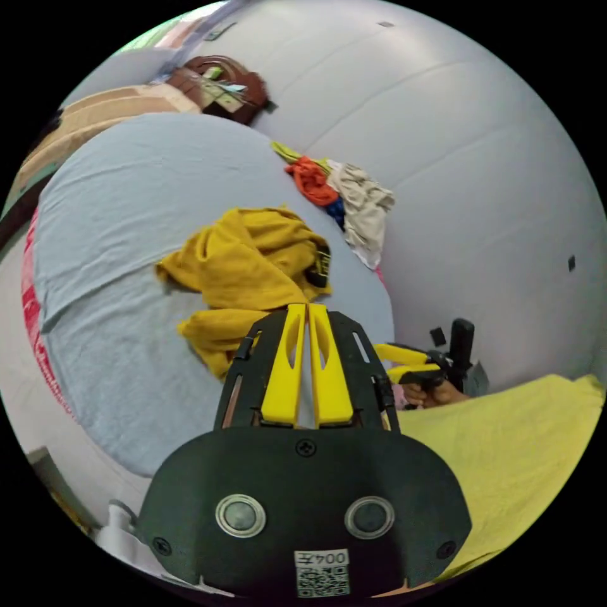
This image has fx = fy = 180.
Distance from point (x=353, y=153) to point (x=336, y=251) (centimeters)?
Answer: My estimate is 77.3 cm.
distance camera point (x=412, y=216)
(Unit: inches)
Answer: That's 34.2 in.
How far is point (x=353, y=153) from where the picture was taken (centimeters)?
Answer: It's about 80.9 cm away.
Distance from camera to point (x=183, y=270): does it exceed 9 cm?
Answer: yes
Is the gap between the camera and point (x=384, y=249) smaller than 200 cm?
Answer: yes
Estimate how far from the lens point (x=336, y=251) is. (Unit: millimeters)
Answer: Roughly 616 mm from the viewpoint.
